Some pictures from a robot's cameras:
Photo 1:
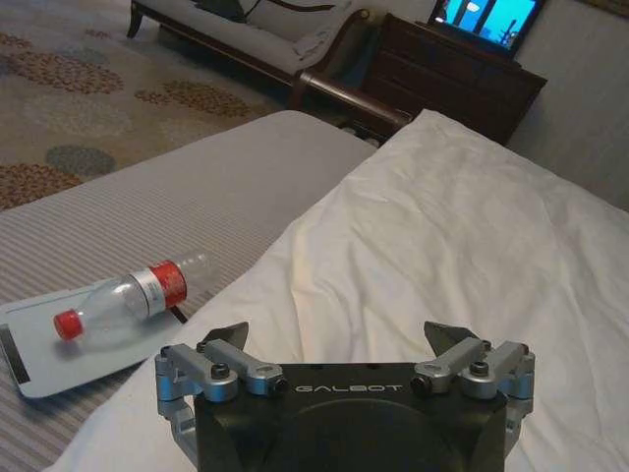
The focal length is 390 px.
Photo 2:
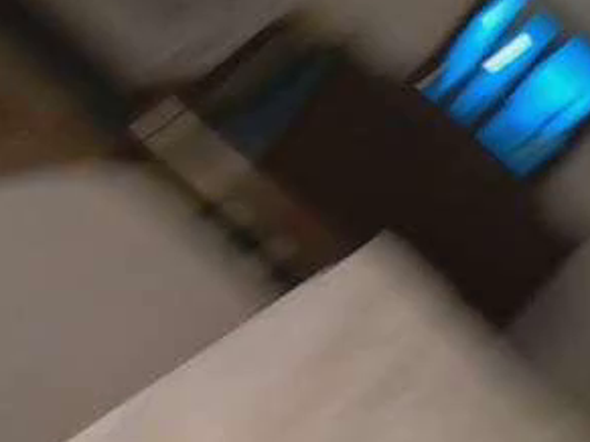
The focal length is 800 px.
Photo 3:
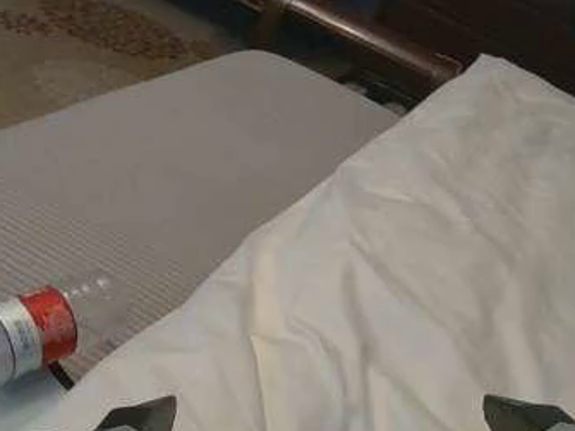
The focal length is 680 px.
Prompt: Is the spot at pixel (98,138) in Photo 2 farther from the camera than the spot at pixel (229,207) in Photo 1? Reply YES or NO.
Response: YES

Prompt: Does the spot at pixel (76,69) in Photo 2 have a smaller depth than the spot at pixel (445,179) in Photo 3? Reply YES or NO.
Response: NO

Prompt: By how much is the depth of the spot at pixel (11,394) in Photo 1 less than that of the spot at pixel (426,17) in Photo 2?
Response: 115.3 in

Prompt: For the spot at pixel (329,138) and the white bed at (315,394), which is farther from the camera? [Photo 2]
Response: The spot at pixel (329,138)

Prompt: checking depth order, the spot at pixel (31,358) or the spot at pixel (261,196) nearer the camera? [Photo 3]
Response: The spot at pixel (31,358)

